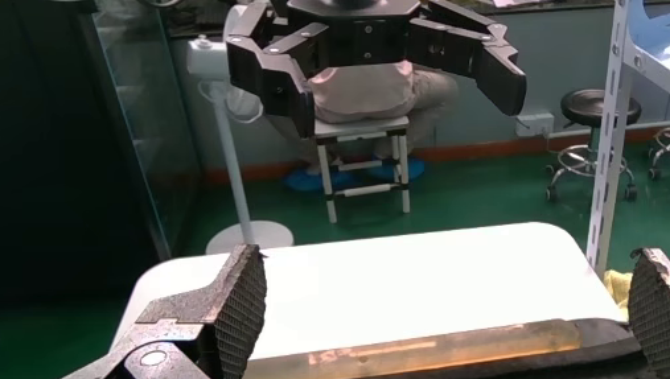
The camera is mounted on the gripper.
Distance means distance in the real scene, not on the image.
Prompt: Kindly provide the distance between point (559, 377) and point (342, 353).
Response: approx. 214 millimeters

Prompt: Can you tell me which is farther away, point (559, 377) or point (473, 307)?
Response: point (473, 307)

Prompt: Tell which is farther away: point (288, 318) or point (352, 181).
Response: point (352, 181)

Prompt: Looking at this photo, is point (225, 127) farther from the camera than point (342, 353)? Reply YES or NO.
Response: YES

Prompt: How far into the scene is point (70, 145), counting from the camera?
Response: approx. 1746 millimeters

